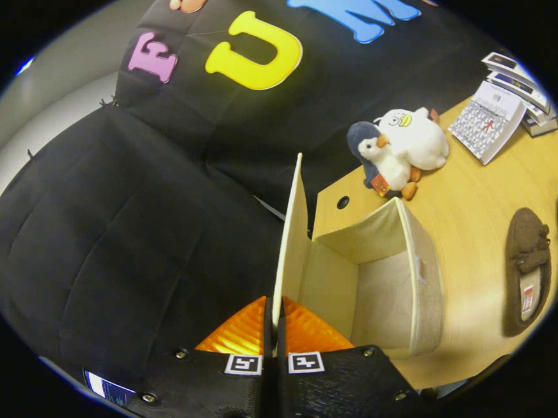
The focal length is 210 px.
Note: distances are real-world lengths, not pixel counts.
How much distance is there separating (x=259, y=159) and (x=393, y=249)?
2.213 feet

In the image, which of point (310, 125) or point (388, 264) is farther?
point (310, 125)

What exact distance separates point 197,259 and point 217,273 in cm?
10.1

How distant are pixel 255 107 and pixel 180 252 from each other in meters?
0.67

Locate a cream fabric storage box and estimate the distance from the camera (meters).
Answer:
[425,284], 0.196 meters

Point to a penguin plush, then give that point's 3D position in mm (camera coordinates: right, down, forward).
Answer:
(379,160), at (232, -131, 433)

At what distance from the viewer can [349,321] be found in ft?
1.15

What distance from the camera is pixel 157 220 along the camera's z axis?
70.9 cm

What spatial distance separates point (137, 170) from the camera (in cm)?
72.7

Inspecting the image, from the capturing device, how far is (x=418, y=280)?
0.18 m

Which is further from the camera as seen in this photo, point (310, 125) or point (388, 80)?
point (310, 125)

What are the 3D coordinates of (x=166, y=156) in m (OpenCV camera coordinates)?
(-0.514, -0.282, 0.836)

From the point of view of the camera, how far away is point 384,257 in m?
0.40

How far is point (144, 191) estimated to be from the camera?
0.72 m

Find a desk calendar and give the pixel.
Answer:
[486,128]

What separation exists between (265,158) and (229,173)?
0.766ft

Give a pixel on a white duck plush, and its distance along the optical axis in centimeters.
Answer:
(415, 137), 37.6 centimeters

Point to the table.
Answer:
(473,202)

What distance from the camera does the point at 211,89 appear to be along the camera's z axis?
633 mm

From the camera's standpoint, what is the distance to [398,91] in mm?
456

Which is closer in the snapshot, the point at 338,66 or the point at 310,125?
the point at 338,66

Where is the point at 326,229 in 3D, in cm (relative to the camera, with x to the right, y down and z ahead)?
(15.9, 8.0, 69.3)
